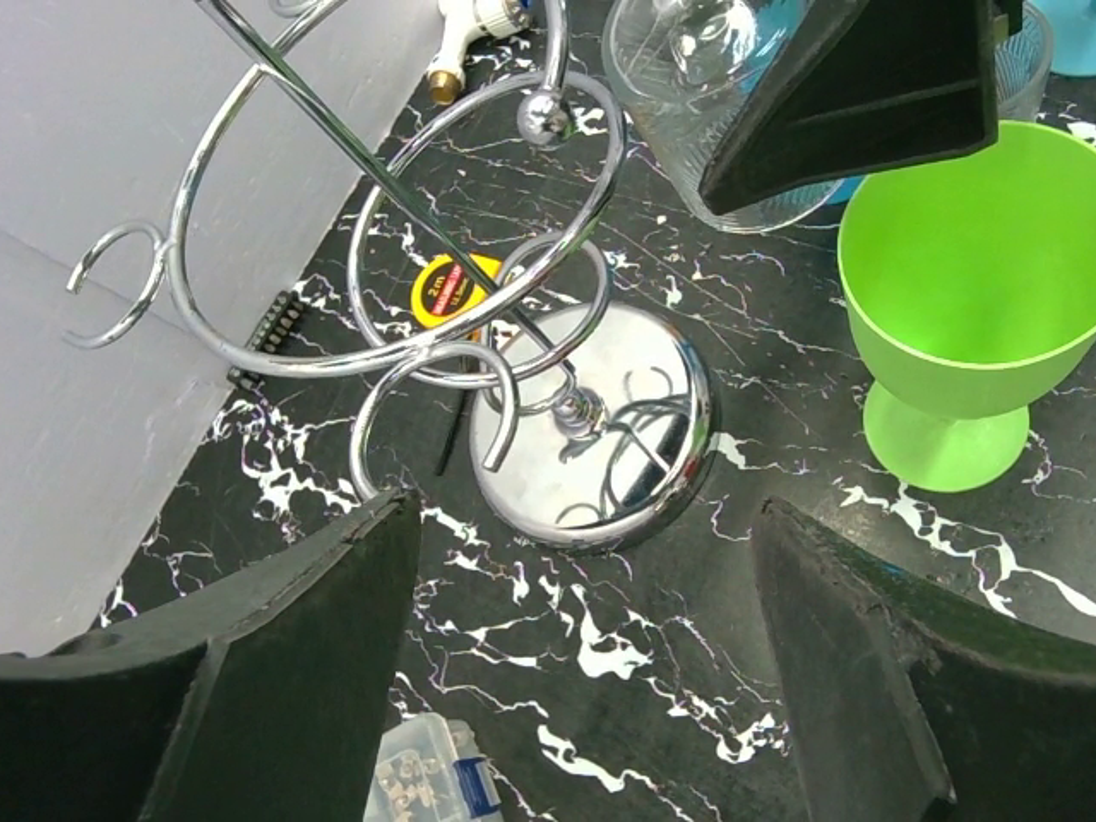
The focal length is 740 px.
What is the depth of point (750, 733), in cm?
34.6
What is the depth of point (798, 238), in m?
0.42
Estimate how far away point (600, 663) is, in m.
0.38
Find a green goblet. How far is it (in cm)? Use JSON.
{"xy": [994, 238], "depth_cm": 25.9}
